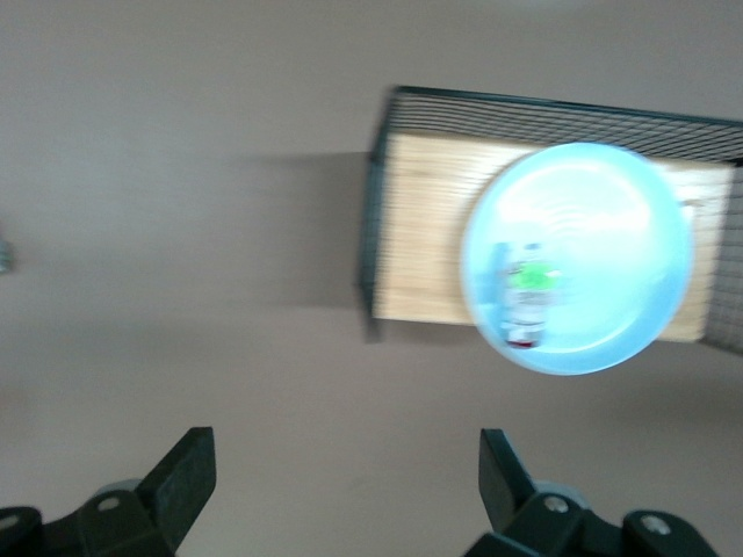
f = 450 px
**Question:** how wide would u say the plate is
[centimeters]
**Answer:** 18.7

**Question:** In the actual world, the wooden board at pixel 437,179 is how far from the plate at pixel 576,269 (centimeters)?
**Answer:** 13.9

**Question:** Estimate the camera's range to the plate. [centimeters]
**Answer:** 37.4

